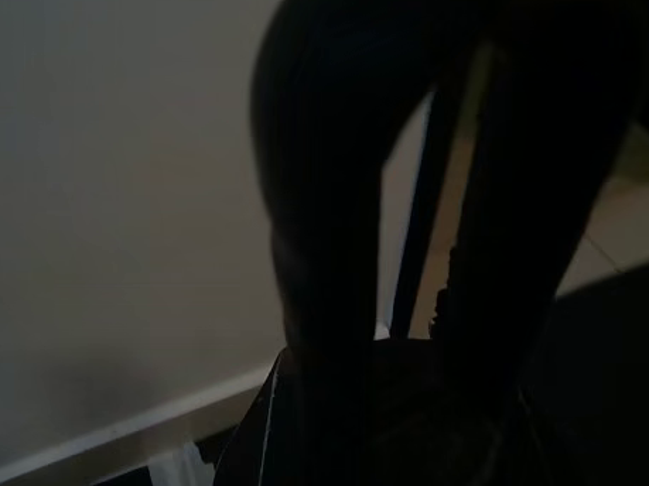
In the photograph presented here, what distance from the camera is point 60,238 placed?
1.440 feet

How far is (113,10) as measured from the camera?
34.3 cm

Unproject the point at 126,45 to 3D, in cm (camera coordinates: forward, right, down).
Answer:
(36.0, -12.4, -12.4)

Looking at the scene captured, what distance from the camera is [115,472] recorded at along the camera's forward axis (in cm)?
71.3

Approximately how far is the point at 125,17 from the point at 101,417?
453 mm

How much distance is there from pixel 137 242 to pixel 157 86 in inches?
5.47

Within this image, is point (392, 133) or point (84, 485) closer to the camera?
point (392, 133)

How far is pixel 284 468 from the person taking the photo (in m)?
0.067

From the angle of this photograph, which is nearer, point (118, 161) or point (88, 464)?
point (118, 161)

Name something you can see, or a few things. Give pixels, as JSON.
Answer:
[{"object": "dustpan handle", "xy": [361, 192]}]

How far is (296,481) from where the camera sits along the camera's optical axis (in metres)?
0.067

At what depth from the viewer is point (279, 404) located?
0.076m

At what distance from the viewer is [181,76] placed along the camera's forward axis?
387 millimetres

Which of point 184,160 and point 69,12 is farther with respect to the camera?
point 184,160

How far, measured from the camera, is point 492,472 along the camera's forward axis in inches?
2.66

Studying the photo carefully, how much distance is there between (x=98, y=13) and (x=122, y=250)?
0.193m

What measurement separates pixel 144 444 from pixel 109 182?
0.404m

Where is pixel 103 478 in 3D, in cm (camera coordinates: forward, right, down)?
(71.2, -27.4, 29.2)
